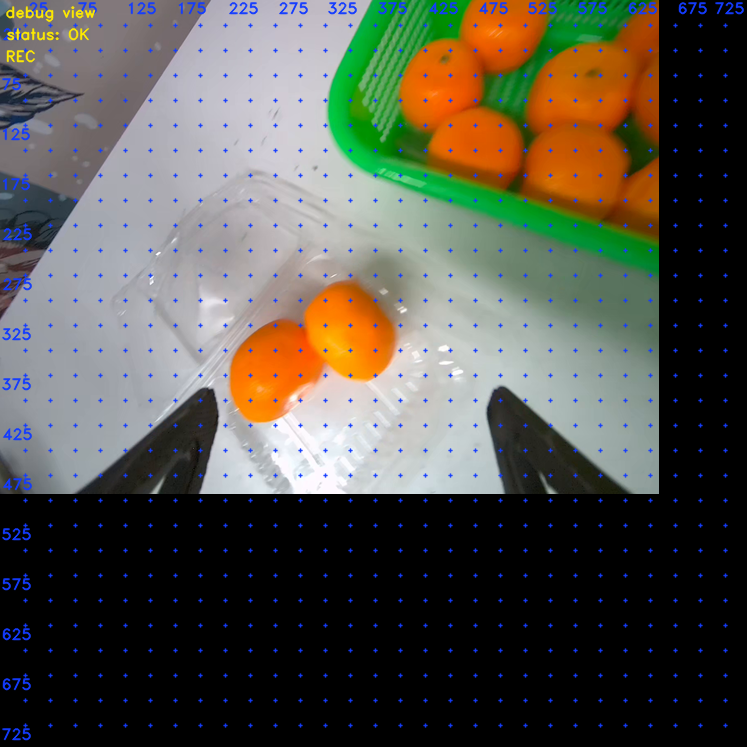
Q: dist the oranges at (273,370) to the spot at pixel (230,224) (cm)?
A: 18.9 cm
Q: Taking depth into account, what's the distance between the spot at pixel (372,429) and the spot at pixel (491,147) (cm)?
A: 23.7 cm
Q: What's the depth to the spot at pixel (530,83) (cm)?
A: 26.0 cm
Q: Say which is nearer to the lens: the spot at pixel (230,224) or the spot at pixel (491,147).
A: the spot at pixel (491,147)
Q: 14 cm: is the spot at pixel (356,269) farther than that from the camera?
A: yes
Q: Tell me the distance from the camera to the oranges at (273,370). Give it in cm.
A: 20.7 cm
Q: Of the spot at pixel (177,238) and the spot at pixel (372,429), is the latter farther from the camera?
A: no
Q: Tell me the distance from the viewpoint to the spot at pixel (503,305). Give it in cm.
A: 22.8 cm
